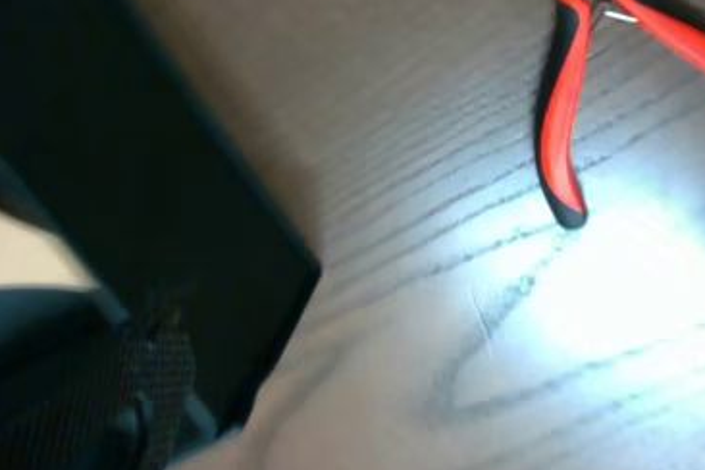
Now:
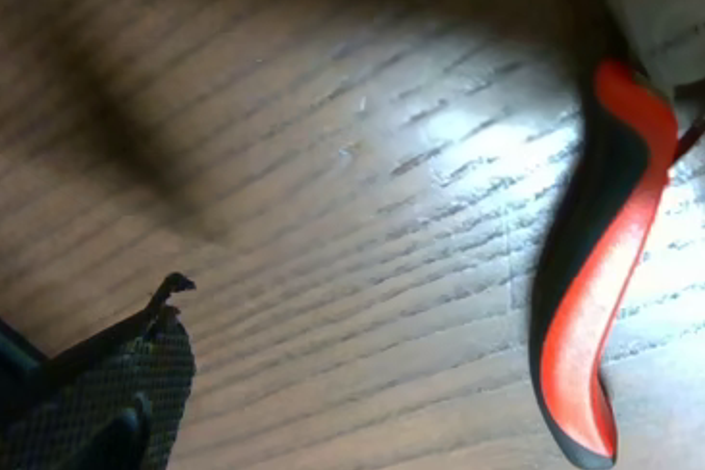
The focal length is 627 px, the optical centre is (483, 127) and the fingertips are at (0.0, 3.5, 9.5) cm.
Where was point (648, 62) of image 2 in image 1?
out of view
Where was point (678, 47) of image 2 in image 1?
out of view
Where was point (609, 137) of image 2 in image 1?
[560, 17]
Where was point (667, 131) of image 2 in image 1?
[583, 8]
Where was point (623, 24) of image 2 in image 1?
out of view
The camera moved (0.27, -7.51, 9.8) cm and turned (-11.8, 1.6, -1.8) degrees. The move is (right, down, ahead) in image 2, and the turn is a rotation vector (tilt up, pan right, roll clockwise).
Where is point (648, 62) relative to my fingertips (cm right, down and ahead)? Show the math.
Same point in image 1: out of view, so can't triangulate
Depth by eye ≈ 8.1 cm
Right of the camera = (x - centre x) · depth / focal length = (648 - 483) · 8.1 / 627 = 2.1 cm
Down from the camera = (y - centre y) · depth / focal length = (62 - 127) · 8.1 / 627 = -0.8 cm
From the fingertips = (right, down, depth) - fingertips = (2.1, -0.8, 8.1) - (0.0, 3.5, 9.5) = (2.1, -4.3, -1.4) cm
Is that point where the fingertips would close? no
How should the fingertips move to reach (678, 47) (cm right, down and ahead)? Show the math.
Same point in image 1: out of view, so can't triangulate
Depth by eye ≈ 7.9 cm
Right of the camera = (x - centre x) · depth / focal length = (678 - 483) · 7.9 / 627 = 2.5 cm
Down from the camera = (y - centre y) · depth / focal length = (47 - 127) · 7.9 / 627 = -1.0 cm
From the fingertips = (right, down, depth) - fingertips = (2.5, -1.0, 7.9) - (0.0, 3.5, 9.5) = (2.5, -4.5, -1.6) cm
Is that point where the fingertips would close? no
